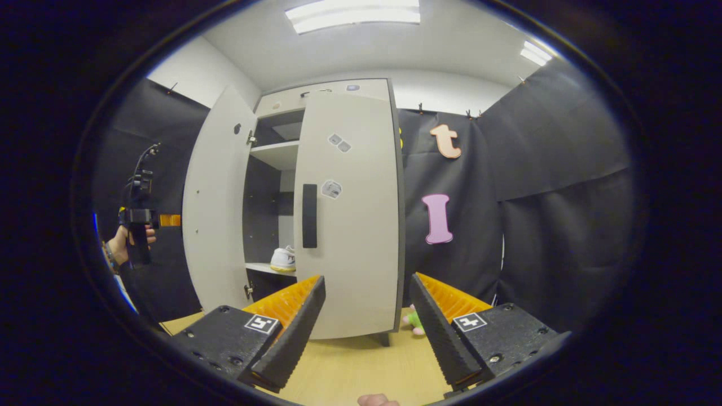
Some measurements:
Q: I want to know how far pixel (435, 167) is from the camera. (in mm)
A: 1021
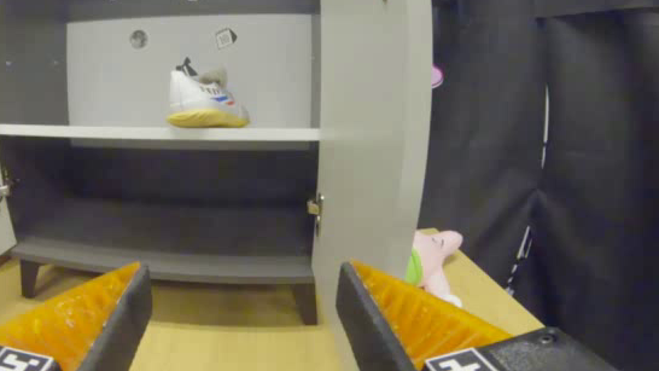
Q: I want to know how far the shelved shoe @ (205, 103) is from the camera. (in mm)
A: 438
